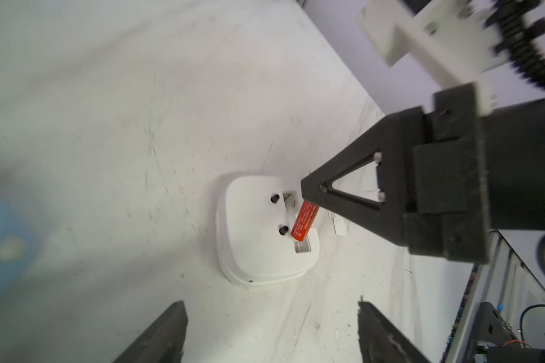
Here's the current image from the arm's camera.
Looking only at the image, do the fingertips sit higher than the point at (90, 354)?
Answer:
yes
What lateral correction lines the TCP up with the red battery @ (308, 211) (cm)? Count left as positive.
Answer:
-2.8
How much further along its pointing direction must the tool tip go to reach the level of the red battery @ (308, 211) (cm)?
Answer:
9.2
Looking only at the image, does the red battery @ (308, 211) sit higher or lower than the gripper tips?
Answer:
higher
